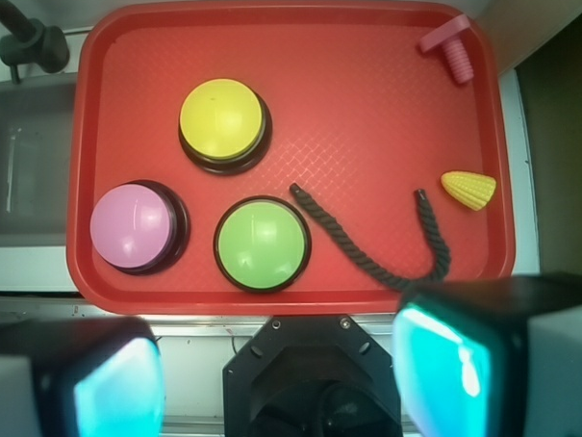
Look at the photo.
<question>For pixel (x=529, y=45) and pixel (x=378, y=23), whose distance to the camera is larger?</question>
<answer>pixel (x=378, y=23)</answer>
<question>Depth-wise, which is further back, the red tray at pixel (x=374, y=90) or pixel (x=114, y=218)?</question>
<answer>the red tray at pixel (x=374, y=90)</answer>
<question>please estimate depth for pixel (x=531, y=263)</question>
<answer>roughly 30.3 cm</answer>
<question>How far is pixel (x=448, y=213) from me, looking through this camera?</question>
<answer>roughly 30.0 cm</answer>
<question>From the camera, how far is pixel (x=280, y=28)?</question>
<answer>roughly 31.1 cm</answer>
